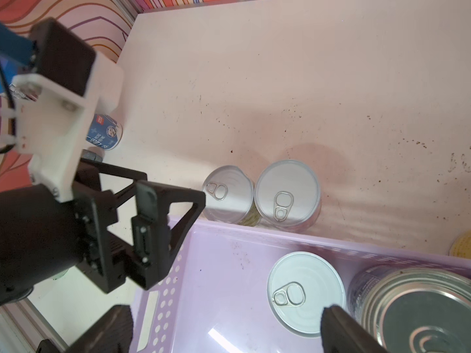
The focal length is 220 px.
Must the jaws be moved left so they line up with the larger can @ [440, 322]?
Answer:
No
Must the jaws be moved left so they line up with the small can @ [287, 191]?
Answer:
No
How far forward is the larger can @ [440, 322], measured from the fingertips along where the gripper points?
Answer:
33 millimetres ahead.
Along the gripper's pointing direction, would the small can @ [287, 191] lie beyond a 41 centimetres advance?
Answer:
No
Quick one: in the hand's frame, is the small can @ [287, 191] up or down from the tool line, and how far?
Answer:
Move the gripper 26 millimetres down.
